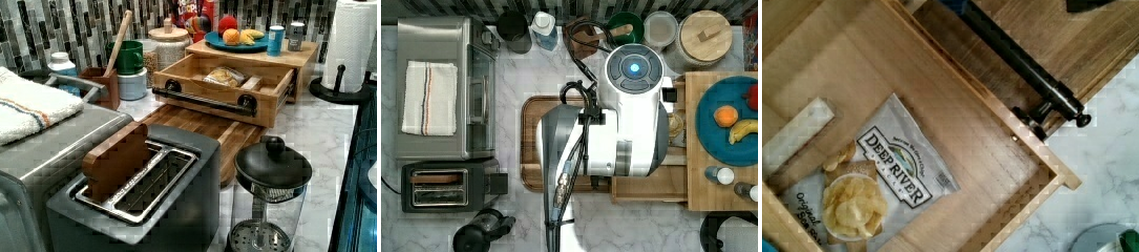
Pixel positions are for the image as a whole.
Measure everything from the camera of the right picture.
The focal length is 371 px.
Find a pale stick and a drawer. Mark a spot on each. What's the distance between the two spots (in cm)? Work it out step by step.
Pale stick: pixel (791, 138), depth ≈ 41.5 cm
Drawer: pixel (863, 47), depth ≈ 45.3 cm
Gap across the image ≈ 12.9 cm
Depth gap = 45.3 − 41.5 = 3.8 cm
Total distance = √(gap across the image² + depth gap²) = √(12.9² + 3.8²) = 13.4 cm
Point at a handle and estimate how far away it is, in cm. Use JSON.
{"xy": [1019, 65], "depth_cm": 37.8}
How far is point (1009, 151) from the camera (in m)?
0.426
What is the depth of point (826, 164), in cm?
41.4
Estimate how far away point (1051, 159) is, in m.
0.337
